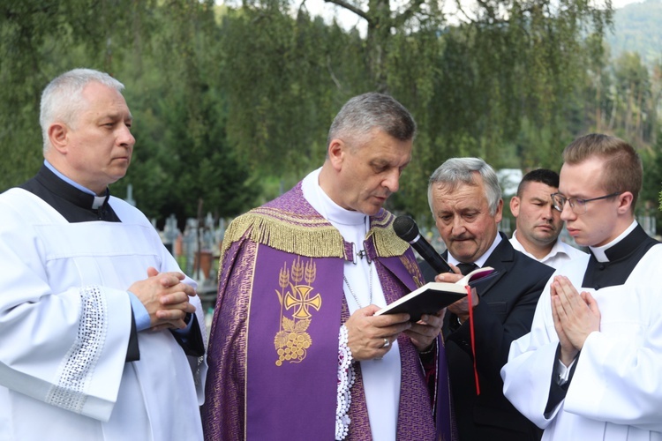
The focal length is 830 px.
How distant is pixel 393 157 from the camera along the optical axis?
11.8ft

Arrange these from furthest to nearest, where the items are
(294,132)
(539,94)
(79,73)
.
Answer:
1. (294,132)
2. (539,94)
3. (79,73)

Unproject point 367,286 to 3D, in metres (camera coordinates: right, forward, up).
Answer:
(0.17, 3.81, -0.30)

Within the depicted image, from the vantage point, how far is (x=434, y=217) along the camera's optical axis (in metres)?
4.48

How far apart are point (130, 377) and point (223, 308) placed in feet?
2.07

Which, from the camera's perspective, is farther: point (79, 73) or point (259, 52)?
point (259, 52)

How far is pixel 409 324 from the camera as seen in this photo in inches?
136

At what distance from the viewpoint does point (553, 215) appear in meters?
5.42

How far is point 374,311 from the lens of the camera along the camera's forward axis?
3.44 metres

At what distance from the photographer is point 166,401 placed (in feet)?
10.4

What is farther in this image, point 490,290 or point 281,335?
point 490,290

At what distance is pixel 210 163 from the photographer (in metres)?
32.2

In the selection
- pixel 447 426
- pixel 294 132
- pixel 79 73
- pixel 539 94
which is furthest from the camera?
pixel 294 132

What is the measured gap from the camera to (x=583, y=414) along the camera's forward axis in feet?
10.6

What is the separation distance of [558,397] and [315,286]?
3.66 ft

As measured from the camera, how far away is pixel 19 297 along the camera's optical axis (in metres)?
2.83

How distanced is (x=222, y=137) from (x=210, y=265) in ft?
57.1

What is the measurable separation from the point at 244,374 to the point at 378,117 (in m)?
1.24

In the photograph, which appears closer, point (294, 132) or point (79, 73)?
point (79, 73)

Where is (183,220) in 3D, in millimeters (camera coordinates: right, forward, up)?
(-5976, 33656, -18)

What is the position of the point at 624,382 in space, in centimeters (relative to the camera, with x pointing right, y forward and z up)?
(110, 312, -61)

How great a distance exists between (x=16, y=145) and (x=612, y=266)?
9764mm

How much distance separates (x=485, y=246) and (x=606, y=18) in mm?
7926
